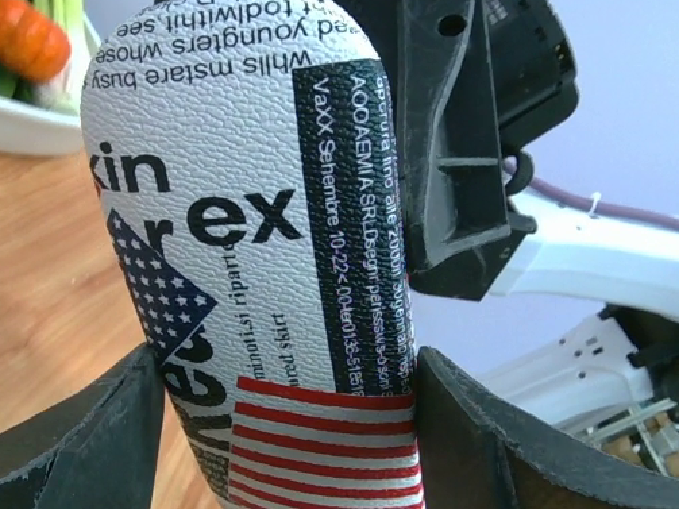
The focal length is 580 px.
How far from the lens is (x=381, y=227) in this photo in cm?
11.3

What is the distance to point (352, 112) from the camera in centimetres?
10.3

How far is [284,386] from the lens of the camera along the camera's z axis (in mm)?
129

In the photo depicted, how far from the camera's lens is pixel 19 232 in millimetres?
482

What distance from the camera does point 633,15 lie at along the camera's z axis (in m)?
0.663

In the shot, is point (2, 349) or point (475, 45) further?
point (2, 349)

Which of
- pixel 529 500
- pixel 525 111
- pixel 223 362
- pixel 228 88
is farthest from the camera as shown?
pixel 525 111

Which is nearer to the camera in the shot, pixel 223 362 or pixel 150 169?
pixel 150 169

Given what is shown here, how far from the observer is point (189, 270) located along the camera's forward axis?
0.116 meters

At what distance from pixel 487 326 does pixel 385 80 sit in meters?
0.750

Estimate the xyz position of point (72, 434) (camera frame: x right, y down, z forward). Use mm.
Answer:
(-40, 27, 83)

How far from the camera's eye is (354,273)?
117mm

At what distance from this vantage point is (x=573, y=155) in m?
0.720

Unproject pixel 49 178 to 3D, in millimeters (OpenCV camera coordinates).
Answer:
(-285, -74, 555)

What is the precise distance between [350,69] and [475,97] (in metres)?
0.100

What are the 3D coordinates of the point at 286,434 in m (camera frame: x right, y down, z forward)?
(-0.013, 0.042, 0.134)

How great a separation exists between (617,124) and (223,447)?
0.689 metres

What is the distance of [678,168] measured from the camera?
0.714 metres

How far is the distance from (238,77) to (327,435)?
8.1 centimetres

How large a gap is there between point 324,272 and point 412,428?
4.6 cm

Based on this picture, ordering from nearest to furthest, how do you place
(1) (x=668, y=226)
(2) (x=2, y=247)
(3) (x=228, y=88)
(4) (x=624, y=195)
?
(3) (x=228, y=88)
(1) (x=668, y=226)
(2) (x=2, y=247)
(4) (x=624, y=195)

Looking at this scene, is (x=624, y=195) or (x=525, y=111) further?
(x=624, y=195)

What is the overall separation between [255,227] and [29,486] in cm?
6.1
